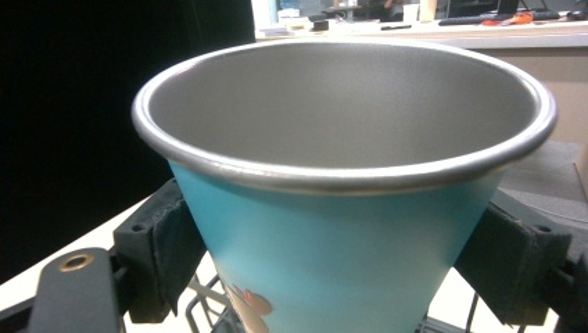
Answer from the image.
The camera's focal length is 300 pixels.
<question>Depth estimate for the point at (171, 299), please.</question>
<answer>Its depth is about 7.3 cm.</answer>
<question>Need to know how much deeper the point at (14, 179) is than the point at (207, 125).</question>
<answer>About 54.2 cm.</answer>
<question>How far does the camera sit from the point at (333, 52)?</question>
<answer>The camera is 11.6 cm from the point at (333, 52).</answer>
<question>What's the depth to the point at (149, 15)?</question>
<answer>About 79.0 cm from the camera.</answer>
